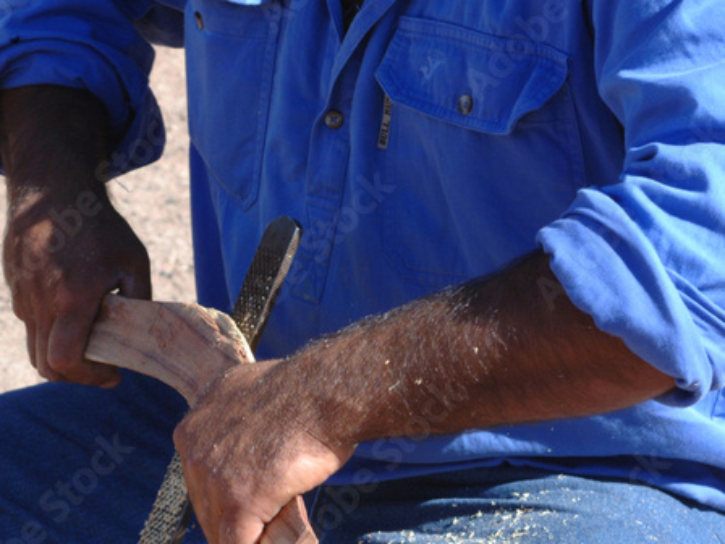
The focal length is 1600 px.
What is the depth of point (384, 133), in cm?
94.8
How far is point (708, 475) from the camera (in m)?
0.95
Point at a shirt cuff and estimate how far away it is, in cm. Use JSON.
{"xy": [59, 70], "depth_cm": 109.1}
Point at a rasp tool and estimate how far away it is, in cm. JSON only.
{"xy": [170, 489], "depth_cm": 93.3}
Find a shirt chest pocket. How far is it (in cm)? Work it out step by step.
Location: (473, 148)
Edge pixels: (460, 280), (483, 34)
Span in pixels = sqrt((483 - 460)**2 + (280 - 34)**2) = 247 px
Actual span ~ 14.1 cm
Distance = focal length * actual span / span in pixels = 1600 * 14.1 / 247 = 91.3 cm
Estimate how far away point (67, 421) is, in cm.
110.6
